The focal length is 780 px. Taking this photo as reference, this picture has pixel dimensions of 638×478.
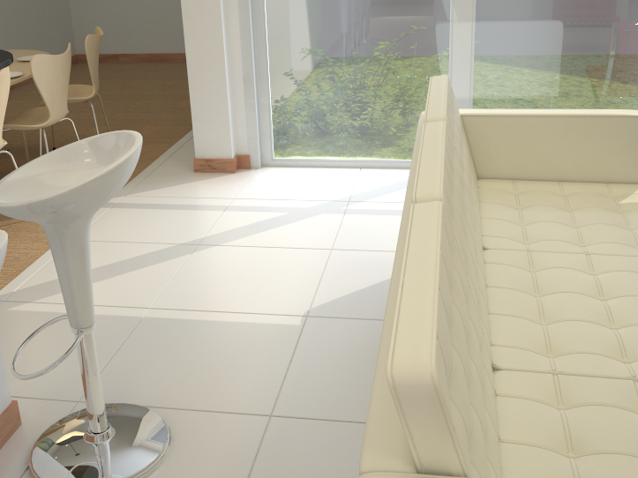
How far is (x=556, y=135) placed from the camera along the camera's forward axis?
3.37m

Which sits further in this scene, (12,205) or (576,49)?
(576,49)

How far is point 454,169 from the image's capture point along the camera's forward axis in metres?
2.45

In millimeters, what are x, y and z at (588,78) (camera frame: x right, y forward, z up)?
(1630, 4713, 976)

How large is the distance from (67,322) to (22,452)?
869 millimetres

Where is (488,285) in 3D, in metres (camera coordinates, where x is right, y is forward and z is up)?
(0.54, 2.52, -0.15)

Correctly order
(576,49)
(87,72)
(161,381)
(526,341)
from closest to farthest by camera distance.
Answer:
(526,341), (161,381), (576,49), (87,72)

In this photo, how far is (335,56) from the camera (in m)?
4.91

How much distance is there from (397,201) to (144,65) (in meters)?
5.50

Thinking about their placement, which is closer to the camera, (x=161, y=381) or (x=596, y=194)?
(x=161, y=381)

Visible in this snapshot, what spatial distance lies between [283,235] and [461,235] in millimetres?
2090

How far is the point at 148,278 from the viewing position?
370 cm

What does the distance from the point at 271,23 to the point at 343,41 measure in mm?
476

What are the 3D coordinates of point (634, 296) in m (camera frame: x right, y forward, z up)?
(0.97, 2.44, -0.18)

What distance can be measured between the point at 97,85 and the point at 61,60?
81 centimetres

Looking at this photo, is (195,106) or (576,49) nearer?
(576,49)

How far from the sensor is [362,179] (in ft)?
16.2

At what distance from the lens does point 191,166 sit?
17.5ft

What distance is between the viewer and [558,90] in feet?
15.7

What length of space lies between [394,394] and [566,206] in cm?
219

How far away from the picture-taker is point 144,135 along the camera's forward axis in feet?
20.2

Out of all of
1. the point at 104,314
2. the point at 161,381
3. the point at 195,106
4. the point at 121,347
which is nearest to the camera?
the point at 161,381

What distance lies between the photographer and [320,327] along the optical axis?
3.22m
